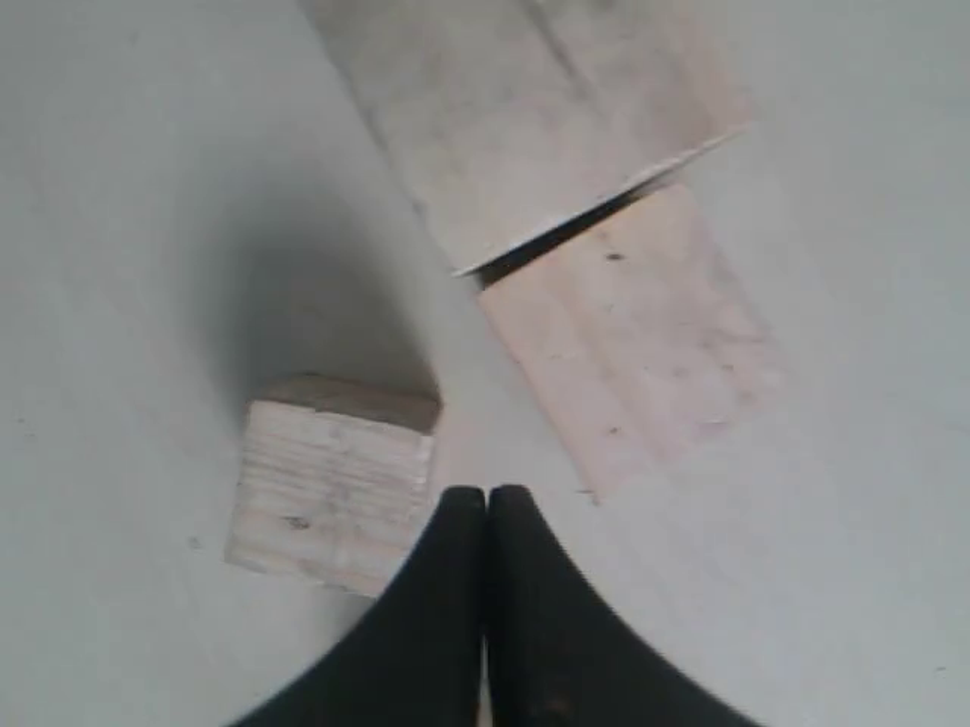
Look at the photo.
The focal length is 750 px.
What forward distance along the approach axis separates the fingertips from the largest cube located at <516, 106>?
[A] 15.0 centimetres
[B] 7.3 centimetres
[C] 31.0 centimetres
[D] 3.5 centimetres
B
What planar nudge makes the fingers point straight at the largest cube located at <516, 106>?
[A] right 0.9 centimetres, down 6.1 centimetres
[B] right 0.9 centimetres, up 6.1 centimetres
B
